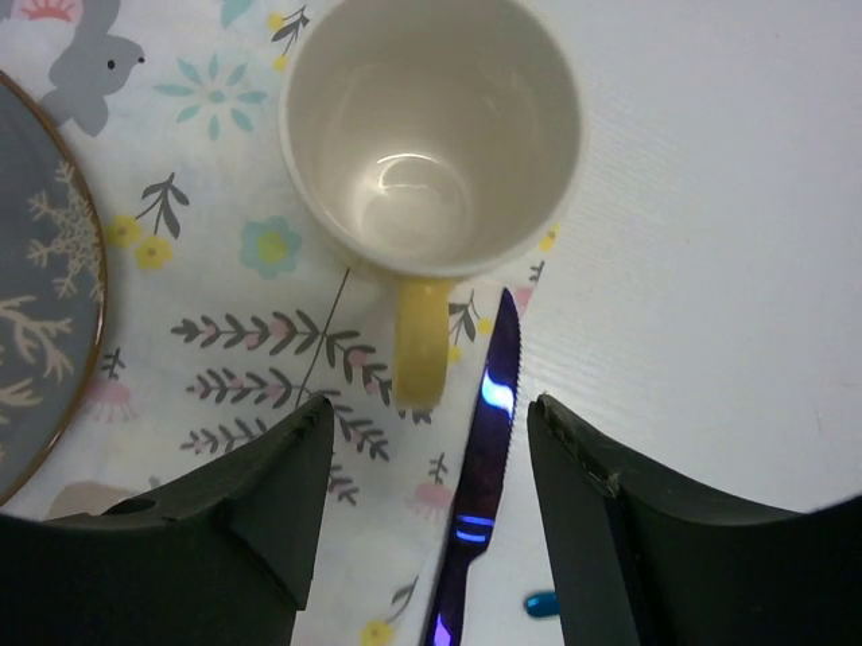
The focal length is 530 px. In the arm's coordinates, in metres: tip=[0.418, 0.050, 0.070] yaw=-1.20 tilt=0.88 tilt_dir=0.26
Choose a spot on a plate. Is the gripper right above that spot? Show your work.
Plate: at (51, 248)
Going straight down, the gripper lands at: (430, 409)
Error right in the image ≈ -0.136 m
Error up in the image ≈ 0.056 m
Image right, in the arm's axes = (cos(yaw), sin(yaw)) = (cos(-1.20), sin(-1.20)) = (0.362, -0.932)
Image up, in the arm's axes = (-sin(yaw), cos(yaw)) = (0.932, 0.362)
Move = error right × image right + error up × image up = -0.136 × (0.362, -0.932) + 0.056 × (0.932, 0.362) = (0.003, 0.147) m
Target = tip + move = (0.418, 0.050) + (0.003, 0.147) = (0.421, 0.197) m
Length of the move = √(0.003² + 0.147²) = 0.147 m
Lined up (within 0.02 m)? 0.147 ≥ 0.02, so no
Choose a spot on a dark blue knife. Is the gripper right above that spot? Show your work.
Dark blue knife: at (480, 485)
Going straight down, the gripper lands at: (430, 409)
Error right in the image ≈ 0.031 m
Error up in the image ≈ -0.043 m
Image right, in the arm's axes = (cos(yaw), sin(yaw)) = (cos(-1.20), sin(-1.20)) = (0.362, -0.932)
Image up, in the arm's axes = (-sin(yaw), cos(yaw)) = (0.932, 0.362)
Move = error right × image right + error up × image up = 0.031 × (0.362, -0.932) + (-0.043) × (0.932, 0.362) = (-0.029, -0.044) m
Target = tip + move = (0.418, 0.050) + (-0.029, -0.044) = (0.389, 0.006) m
Length of the move = √((-0.029)² + (-0.044)²) = 0.053 m
Lined up (within 0.02 m)? 0.053 ≥ 0.02, so no
